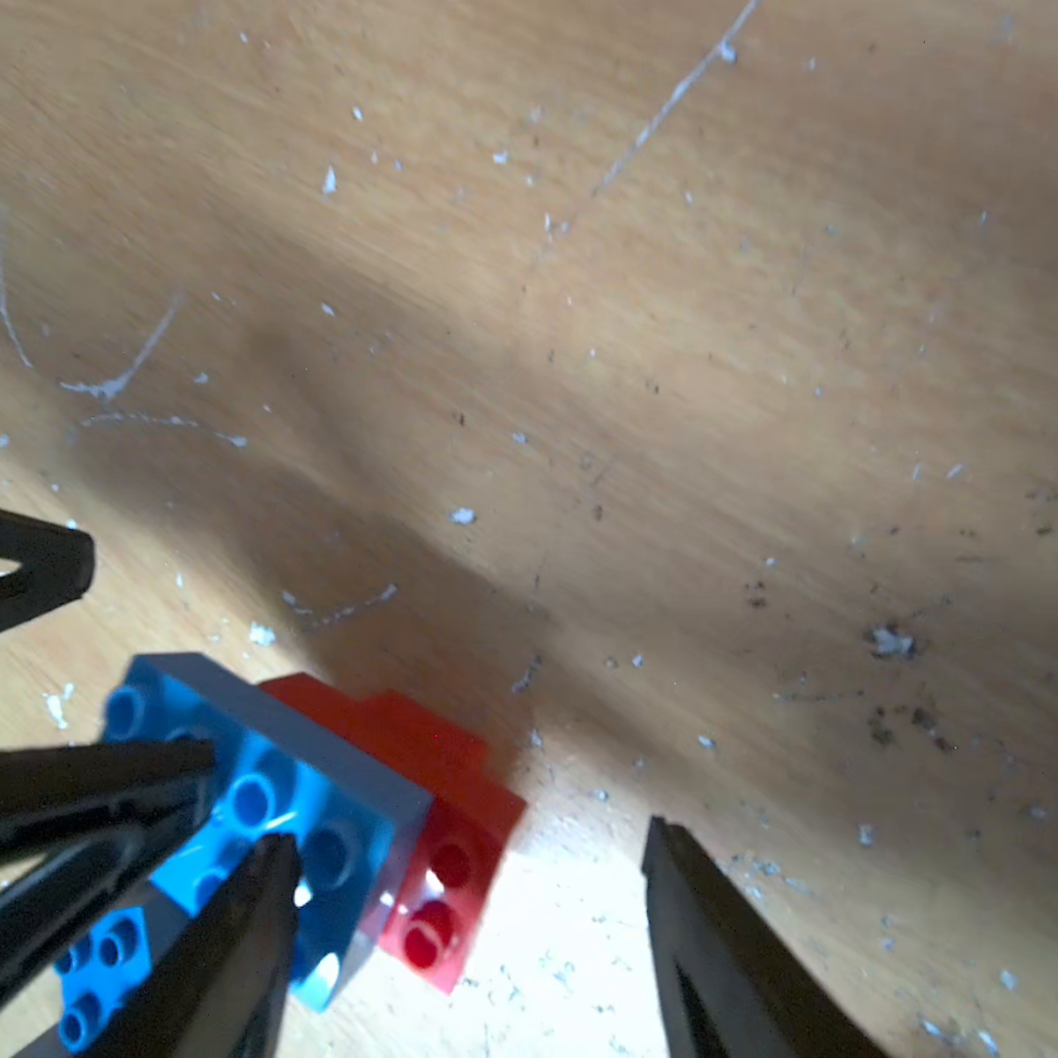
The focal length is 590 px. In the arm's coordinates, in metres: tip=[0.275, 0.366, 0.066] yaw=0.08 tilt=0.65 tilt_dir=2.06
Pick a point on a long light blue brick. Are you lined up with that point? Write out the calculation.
Long light blue brick: pixel (279, 761)
Spot straight below the gripper: (522, 771)
Offset right in the picture ≈ -0.032 m
Offset up in the picture ≈ 0.013 m
Picture right, in the arm's axes = (cos(yaw), sin(yaw)) = (cos(0.08), sin(0.08)) = (0.997, 0.080)
Picture up, in the arm's axes = (-sin(yaw), cos(yaw)) = (-0.080, 0.997)
Move = offset right * picture right + offset up * picture up = -0.032 * (0.997, 0.080) + 0.013 * (-0.080, 0.997) = (-0.033, 0.010) m
New position = tip + move = (0.275, 0.366) + (-0.033, 0.010) = (0.242, 0.376) m
Distance to move = sqrt((-0.033)^2 + 0.010^2) = 0.034 m
Lined up (within 0.02 m)? 0.034 >= 0.02, so no
